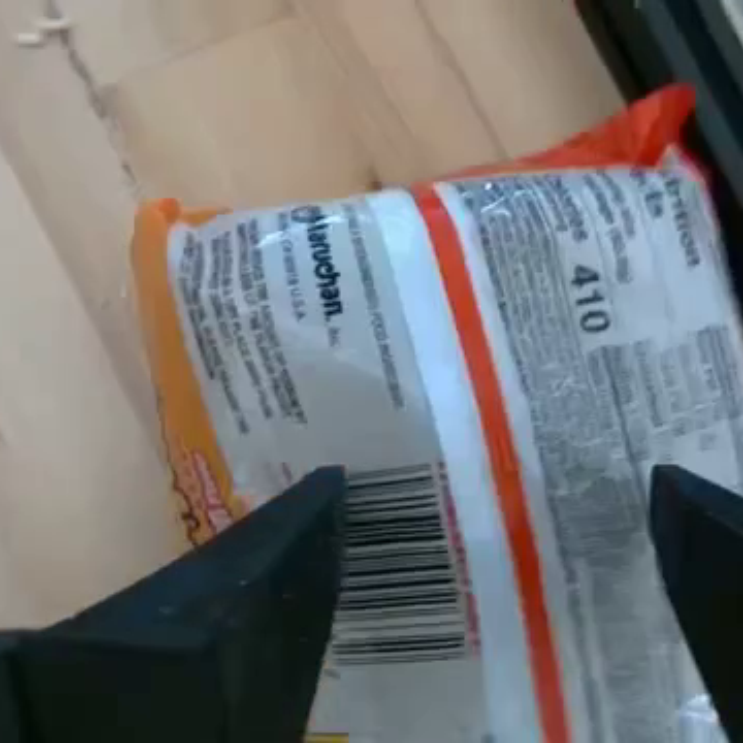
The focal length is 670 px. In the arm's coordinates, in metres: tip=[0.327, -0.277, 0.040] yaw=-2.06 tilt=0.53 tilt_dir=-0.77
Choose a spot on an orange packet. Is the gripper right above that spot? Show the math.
Orange packet: pixel (448, 393)
Spot straight below the gripper: (499, 489)
Gap right in the image ~ -0.008 m
Gap up in the image ~ 0.016 m
Image right, in the arm's axes = (cos(yaw), sin(yaw)) = (cos(-2.06), sin(-2.06)) = (-0.470, -0.883)
Image up, in the arm's axes = (-sin(yaw), cos(yaw)) = (0.883, -0.470)
Move = gap right * image right + gap up * image up = -0.008 * (-0.470, -0.883) + 0.016 * (0.883, -0.470) = (0.018, 0.000) m
Goal = tip + move = (0.327, -0.277) + (0.018, 0.000) = (0.345, -0.277) m
Length of the move = sqrt(0.018**2 + 0.000**2) = 0.018 m
Lined up (within 0.02 m)? 0.018 < 0.02, so yes
